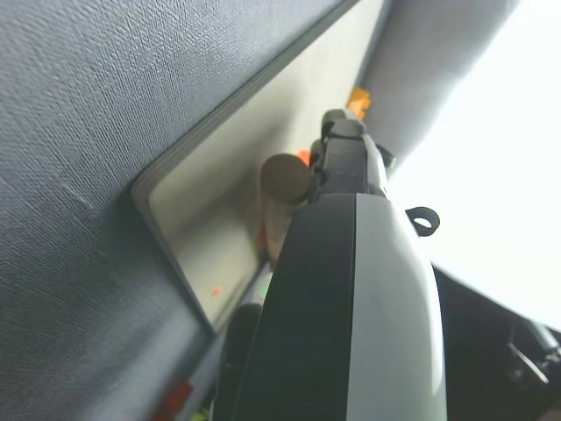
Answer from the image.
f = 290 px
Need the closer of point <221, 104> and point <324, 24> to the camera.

point <221, 104>

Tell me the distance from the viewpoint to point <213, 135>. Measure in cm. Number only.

11.1

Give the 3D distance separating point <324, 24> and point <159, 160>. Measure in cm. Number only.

11.5

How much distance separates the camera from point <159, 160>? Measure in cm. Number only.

10.0

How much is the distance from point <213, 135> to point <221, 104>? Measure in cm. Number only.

1.4

